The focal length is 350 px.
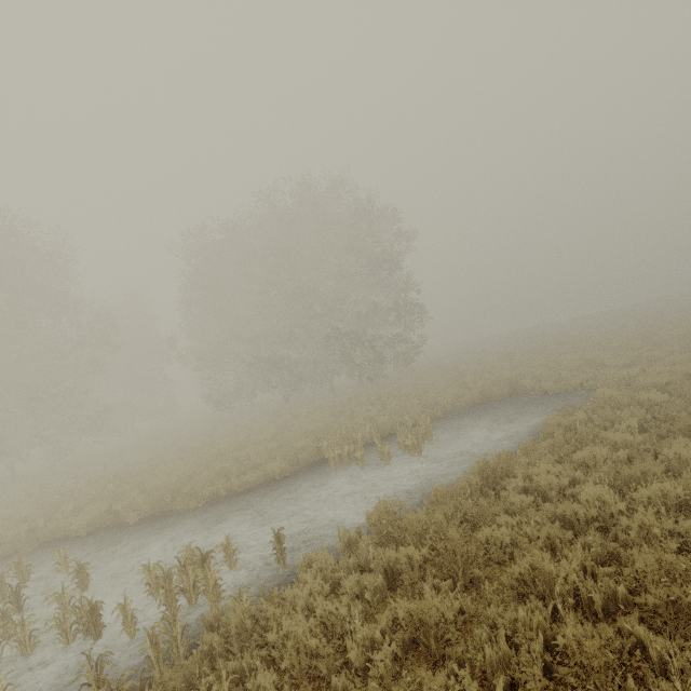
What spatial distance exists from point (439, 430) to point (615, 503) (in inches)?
298

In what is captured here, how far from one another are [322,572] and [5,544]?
12696mm

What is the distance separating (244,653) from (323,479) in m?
6.63

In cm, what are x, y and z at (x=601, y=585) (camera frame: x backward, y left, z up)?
(-427, -317, -297)

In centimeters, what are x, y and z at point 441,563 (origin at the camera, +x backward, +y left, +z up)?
(-527, -146, -332)

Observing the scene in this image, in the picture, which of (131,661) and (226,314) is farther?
(226,314)

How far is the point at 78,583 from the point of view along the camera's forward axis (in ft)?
27.1

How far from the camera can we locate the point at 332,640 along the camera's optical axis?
4.18 meters

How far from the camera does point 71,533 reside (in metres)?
11.2

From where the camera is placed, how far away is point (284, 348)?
85.4 ft

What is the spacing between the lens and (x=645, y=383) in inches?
427

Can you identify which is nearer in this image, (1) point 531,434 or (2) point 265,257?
(1) point 531,434

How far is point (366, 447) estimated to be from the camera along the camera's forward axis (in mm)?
13141

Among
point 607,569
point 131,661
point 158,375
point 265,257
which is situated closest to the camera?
point 607,569

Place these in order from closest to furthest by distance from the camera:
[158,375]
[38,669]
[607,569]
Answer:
[607,569]
[38,669]
[158,375]

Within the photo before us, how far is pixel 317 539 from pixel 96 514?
8924mm

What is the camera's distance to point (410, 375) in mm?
28734

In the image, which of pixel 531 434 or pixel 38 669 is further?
pixel 531 434

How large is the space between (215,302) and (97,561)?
2127cm

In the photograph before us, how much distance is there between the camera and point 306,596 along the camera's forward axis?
4.98 meters

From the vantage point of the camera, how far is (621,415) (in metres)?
8.85

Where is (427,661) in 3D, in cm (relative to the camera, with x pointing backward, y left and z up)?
(-404, -95, -369)
